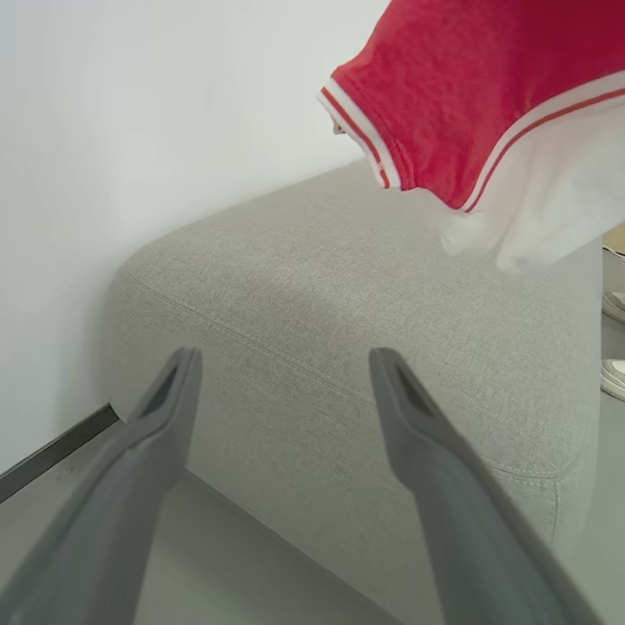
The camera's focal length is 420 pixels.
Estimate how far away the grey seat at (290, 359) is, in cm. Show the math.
Physical size ~ 50.4 cm
Edges: (110, 295), (593, 467)
Size in the image = sqrt((593 - 110)**2 + (467 - 295)**2) = 513 px
Distance = focal length * physical size / size in the image = 420 * 50.4 / 513 = 41.3 cm
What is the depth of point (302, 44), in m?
0.655
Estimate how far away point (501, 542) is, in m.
0.060
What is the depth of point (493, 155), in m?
0.277
